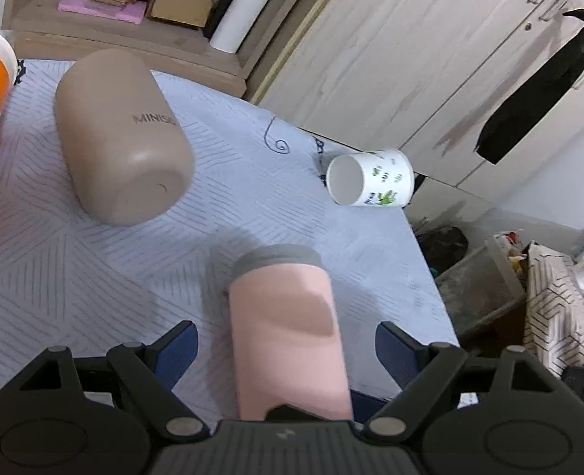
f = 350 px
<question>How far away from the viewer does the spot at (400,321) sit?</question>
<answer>0.306 m</answer>
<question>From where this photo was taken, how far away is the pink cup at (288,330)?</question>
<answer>0.167 m</answer>
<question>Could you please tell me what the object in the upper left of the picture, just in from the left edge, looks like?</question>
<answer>It looks like a tan, tapered, cup-shaped object lying on its side.</answer>
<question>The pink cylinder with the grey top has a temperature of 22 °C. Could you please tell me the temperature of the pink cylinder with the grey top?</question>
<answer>22 °C</answer>
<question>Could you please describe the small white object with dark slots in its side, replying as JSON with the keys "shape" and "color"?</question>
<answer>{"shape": "cylinder", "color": "white"}</answer>
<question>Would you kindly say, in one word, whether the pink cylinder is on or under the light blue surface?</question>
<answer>On</answer>
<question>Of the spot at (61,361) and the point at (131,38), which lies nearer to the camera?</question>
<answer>the spot at (61,361)</answer>
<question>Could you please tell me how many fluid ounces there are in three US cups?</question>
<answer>There are 24 US fluid ounces in three US cups.</answer>
